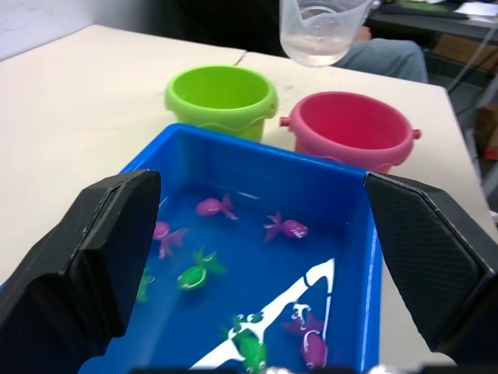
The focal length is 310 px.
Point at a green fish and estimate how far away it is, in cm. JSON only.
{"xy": [192, 278], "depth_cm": 23.7}
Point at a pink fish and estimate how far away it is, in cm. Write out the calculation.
Location: (291, 227)
Endpoints: (265, 227), (302, 223)
Size in the image = sqrt((302 - 265)^2 + (227 - 223)^2) = 37 px
Actual size: about 3.5 cm
Distance from the camera = focal length * actual size / size in the image = 310 * 3.5 / 37 = 29.3 cm
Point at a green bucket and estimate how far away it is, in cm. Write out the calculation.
Location: (199, 99)
Endpoints: (169, 84), (275, 111)
Size in the image = sqrt((275 - 169)^2 + (111 - 84)^2) = 109 px
Actual size: about 11.8 cm
Distance from the camera = focal length * actual size / size in the image = 310 * 11.8 / 109 = 33.6 cm
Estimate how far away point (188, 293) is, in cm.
23.7
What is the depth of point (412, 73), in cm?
95.5
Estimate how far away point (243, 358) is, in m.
0.205
